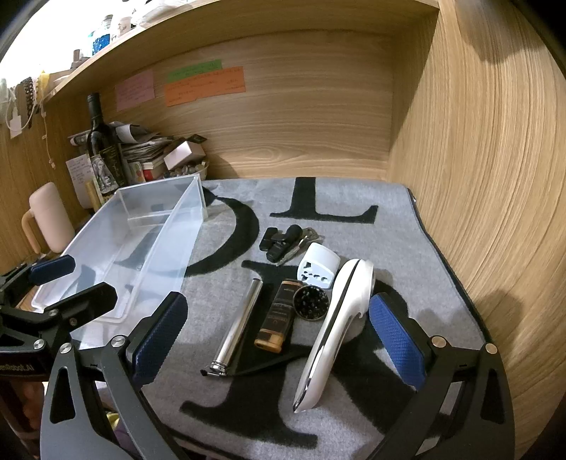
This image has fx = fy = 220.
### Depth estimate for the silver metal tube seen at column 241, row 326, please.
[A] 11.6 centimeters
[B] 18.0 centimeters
B

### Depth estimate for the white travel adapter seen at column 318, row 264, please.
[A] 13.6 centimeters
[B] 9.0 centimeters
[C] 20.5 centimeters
C

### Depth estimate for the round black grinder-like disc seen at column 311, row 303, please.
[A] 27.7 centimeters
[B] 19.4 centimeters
B

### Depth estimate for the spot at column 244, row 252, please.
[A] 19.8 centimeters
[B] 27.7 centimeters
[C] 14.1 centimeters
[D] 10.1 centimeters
B

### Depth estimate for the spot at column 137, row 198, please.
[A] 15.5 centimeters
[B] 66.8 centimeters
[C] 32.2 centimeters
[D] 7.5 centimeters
C

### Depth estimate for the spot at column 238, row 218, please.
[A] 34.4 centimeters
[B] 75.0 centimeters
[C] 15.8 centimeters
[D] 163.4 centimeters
A

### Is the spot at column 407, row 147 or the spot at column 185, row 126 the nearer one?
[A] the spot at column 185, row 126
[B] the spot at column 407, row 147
B

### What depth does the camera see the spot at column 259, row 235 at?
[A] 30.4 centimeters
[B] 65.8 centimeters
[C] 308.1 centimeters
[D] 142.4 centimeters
A

